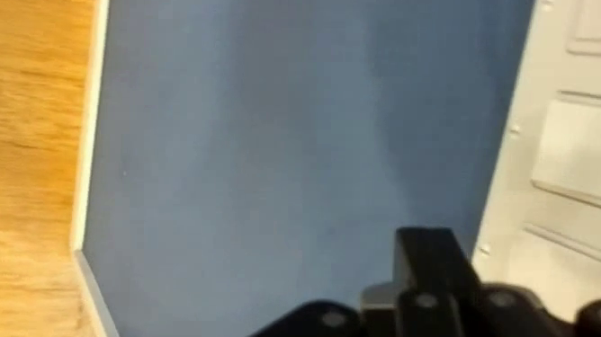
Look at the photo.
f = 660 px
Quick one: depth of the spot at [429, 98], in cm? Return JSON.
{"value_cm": 30.1}

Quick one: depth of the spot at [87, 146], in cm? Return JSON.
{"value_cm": 120.1}

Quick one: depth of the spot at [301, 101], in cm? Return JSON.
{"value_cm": 42.0}

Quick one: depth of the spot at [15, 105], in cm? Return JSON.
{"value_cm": 117.1}

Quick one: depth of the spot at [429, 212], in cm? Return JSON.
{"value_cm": 29.3}

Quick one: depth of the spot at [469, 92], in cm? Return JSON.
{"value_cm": 27.7}

